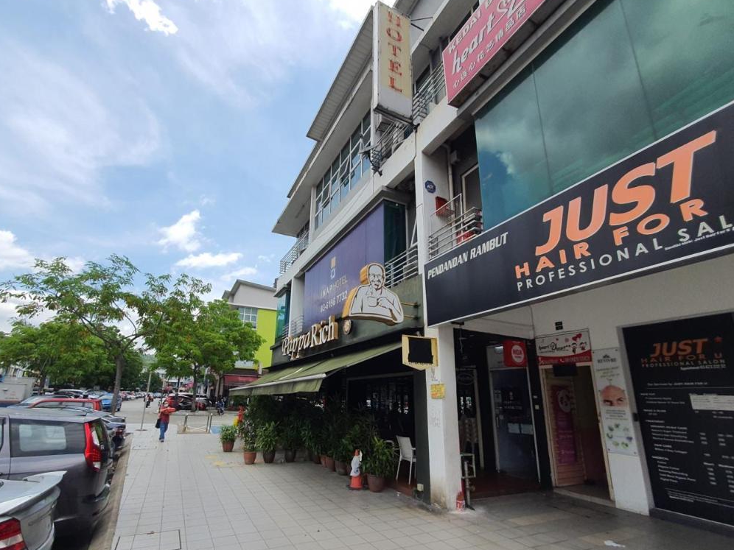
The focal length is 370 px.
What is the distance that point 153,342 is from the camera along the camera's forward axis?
53.7 feet

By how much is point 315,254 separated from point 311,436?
7.26 meters

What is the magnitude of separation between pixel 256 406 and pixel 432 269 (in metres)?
8.22

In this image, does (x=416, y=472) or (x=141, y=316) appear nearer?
(x=416, y=472)

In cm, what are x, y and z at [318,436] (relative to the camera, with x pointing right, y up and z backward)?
(-138, -457, -998)

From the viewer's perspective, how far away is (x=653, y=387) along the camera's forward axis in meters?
6.25

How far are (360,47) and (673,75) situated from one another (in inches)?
430

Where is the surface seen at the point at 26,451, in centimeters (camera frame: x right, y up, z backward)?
(-446, -232, -446)

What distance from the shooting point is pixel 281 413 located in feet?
38.4

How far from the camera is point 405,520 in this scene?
18.9ft

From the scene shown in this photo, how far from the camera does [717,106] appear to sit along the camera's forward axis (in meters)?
3.95

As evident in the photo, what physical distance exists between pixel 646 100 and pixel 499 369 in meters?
6.50

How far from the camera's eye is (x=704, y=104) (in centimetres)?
405

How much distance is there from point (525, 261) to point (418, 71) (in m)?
8.44

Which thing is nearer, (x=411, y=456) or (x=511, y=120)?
(x=511, y=120)

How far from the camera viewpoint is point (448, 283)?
666cm

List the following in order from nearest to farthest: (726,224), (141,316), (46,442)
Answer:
(726,224) → (46,442) → (141,316)

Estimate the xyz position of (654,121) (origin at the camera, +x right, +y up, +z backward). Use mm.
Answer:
(3265, 1729, -4459)

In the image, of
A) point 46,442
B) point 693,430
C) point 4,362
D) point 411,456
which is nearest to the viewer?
point 46,442

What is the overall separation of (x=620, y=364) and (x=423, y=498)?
4.31m

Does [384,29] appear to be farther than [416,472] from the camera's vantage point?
Yes

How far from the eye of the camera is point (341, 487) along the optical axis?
7.71 metres

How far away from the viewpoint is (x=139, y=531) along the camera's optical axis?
4.83 meters
